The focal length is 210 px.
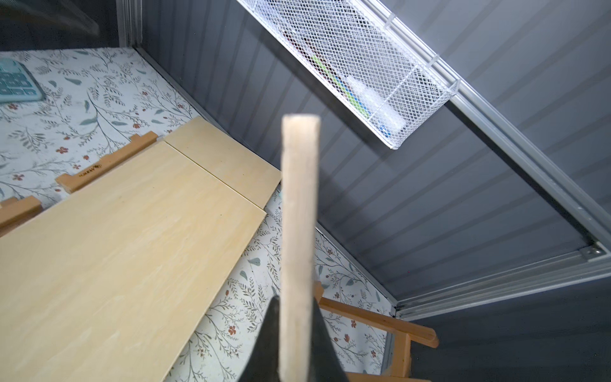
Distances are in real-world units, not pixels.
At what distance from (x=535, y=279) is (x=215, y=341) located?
63.3 centimetres

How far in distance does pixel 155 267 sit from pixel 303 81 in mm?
466

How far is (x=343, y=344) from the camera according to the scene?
19.51 inches

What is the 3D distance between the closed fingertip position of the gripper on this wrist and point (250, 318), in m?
0.40

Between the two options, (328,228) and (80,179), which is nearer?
(80,179)

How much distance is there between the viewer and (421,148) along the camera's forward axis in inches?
17.63

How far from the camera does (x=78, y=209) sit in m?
0.35

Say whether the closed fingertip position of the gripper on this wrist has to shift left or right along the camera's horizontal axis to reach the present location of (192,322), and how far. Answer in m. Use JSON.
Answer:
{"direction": "left", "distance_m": 0.165}

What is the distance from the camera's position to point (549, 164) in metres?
0.34

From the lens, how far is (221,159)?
556 millimetres

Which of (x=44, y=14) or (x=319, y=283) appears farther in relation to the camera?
(x=319, y=283)

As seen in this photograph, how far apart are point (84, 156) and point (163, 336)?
380 mm

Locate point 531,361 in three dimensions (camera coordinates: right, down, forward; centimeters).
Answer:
(39.9, 27.4, 36.3)

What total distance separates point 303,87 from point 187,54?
0.40 metres

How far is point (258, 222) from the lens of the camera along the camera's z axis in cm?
49.4

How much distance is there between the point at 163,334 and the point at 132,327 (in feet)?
0.14

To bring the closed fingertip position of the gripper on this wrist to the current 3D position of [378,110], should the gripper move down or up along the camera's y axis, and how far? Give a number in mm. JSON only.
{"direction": "up", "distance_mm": 173}

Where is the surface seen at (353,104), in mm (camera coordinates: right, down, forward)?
(95, -129, 356)

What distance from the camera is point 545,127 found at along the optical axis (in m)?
0.34

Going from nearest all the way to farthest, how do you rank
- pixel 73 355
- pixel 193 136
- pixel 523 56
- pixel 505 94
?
pixel 73 355, pixel 523 56, pixel 505 94, pixel 193 136

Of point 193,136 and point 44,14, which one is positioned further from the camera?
point 193,136

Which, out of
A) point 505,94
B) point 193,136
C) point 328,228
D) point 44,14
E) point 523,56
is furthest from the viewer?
point 328,228

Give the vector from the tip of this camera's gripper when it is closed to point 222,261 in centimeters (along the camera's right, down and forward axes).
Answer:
(-14.1, 8.1, 31.5)

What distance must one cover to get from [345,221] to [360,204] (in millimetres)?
77

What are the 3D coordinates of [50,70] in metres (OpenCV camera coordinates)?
(-0.582, -0.259, 0.505)

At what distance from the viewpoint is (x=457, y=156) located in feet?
1.39

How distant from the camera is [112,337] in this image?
0.29 m
